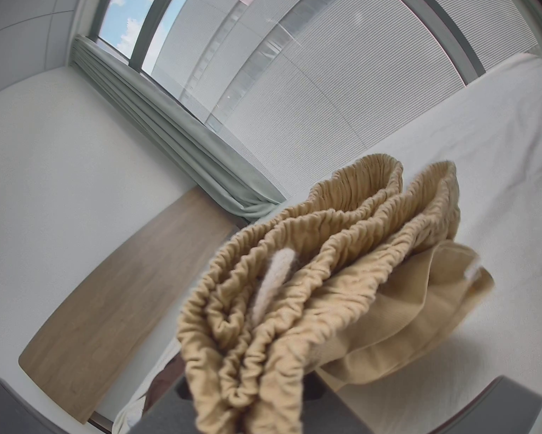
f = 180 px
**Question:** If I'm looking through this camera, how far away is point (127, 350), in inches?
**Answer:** 19.8 in

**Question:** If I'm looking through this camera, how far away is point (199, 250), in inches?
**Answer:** 38.8 in

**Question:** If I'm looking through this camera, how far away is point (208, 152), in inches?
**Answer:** 42.1 in

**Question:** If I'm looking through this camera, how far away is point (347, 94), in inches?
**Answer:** 31.9 in

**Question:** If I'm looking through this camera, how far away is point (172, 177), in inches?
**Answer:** 44.5 in

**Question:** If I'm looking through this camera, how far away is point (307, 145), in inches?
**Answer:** 40.2 in

